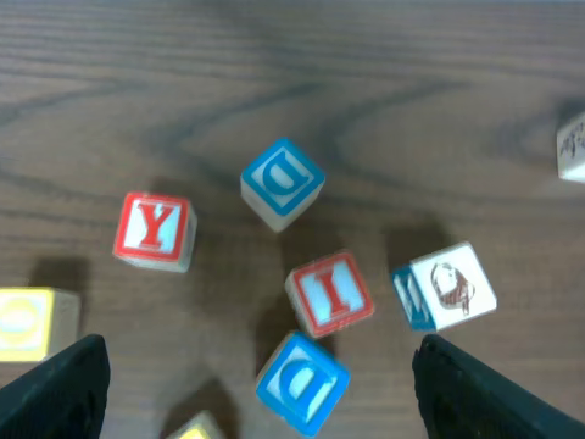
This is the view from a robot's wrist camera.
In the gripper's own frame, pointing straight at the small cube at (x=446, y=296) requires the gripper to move down.
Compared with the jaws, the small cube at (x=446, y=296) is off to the right.
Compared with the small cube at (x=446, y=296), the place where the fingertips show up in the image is lower.
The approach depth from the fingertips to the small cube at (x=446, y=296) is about 69 mm.
